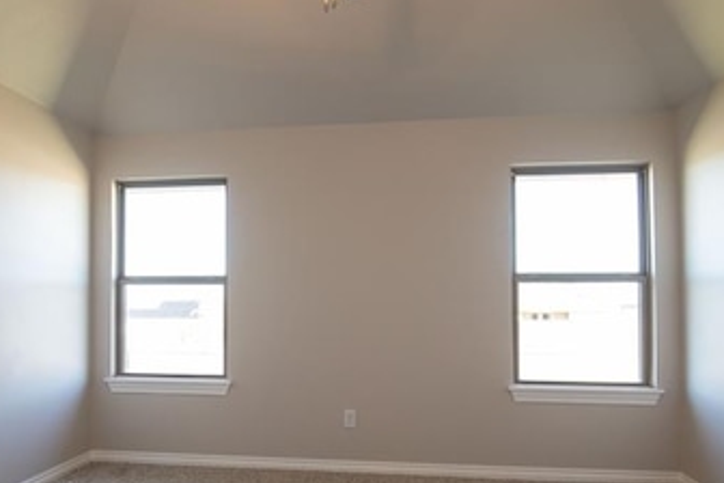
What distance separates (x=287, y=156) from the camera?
4310mm

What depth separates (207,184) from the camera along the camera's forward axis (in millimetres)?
4396

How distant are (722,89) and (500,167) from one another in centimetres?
125

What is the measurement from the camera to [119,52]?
149 inches

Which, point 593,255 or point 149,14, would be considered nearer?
point 149,14

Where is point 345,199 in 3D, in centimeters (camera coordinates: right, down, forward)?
(-14, -29, 429)

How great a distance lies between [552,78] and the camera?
4045 millimetres

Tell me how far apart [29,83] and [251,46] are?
1.35 meters

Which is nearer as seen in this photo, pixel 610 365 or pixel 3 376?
pixel 3 376

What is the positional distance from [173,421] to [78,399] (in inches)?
26.9

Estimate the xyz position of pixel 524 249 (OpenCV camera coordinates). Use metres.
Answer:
(1.07, 0.06, 4.31)

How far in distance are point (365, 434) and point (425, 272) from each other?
3.88ft

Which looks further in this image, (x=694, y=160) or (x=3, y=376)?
(x=694, y=160)

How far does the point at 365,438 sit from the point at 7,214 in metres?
2.71

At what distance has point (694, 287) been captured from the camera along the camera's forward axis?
156 inches

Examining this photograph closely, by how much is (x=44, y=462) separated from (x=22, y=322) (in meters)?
0.93

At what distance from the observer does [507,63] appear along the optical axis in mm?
3962

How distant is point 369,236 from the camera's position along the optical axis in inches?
167

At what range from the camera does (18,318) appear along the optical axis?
340 centimetres

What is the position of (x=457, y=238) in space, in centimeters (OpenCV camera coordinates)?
(62, -1, 423)

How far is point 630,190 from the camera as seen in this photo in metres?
4.35
